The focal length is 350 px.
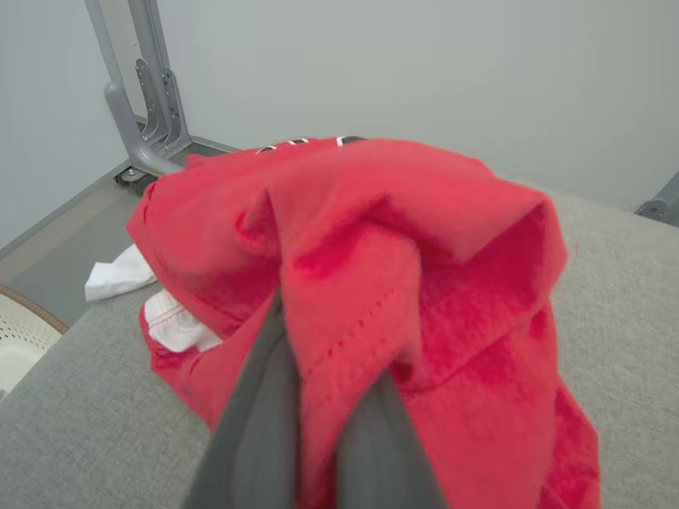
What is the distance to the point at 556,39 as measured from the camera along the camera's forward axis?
468 millimetres

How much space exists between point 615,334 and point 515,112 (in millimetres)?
421

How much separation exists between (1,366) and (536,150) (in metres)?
0.865

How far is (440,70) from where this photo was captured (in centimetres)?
53.6

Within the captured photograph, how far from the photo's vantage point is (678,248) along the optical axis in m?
0.310

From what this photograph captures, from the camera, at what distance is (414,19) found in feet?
1.637

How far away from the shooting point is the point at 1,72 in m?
0.418

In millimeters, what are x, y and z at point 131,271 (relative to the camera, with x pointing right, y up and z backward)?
(-147, -13, -232)

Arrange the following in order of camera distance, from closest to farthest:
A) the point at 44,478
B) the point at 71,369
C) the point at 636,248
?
the point at 44,478 < the point at 71,369 < the point at 636,248

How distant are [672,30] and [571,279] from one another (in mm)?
411

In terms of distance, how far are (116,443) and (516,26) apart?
0.618 meters

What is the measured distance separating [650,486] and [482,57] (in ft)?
1.716

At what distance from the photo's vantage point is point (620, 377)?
21.5cm

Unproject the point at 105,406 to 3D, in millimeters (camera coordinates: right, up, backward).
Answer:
(-130, -85, -179)

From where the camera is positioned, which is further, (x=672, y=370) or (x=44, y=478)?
(x=672, y=370)

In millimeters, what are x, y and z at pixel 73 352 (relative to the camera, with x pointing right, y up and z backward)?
(-165, -61, -198)

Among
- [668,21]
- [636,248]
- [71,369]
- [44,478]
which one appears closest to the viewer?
[44,478]

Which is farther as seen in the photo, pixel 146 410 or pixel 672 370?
pixel 672 370

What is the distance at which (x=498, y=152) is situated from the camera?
0.599 meters

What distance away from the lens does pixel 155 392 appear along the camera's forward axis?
186 millimetres

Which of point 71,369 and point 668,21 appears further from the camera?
point 668,21

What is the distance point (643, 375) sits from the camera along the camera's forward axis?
21.8cm

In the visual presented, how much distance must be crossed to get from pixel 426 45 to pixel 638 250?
396mm
